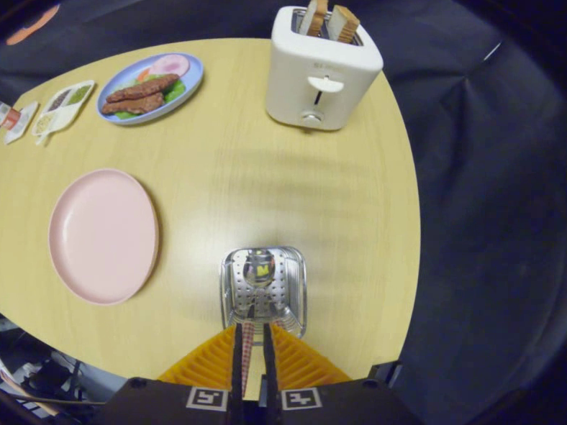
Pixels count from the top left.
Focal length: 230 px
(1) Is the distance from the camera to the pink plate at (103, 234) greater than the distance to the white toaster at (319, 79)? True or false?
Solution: True.
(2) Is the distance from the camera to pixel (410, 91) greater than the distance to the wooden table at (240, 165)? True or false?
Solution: True.
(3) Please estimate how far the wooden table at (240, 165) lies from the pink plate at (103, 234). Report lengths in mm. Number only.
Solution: 235
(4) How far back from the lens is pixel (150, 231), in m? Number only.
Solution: 0.270
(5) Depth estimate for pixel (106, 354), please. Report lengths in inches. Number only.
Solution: 8.7
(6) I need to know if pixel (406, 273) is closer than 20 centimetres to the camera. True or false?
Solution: False.
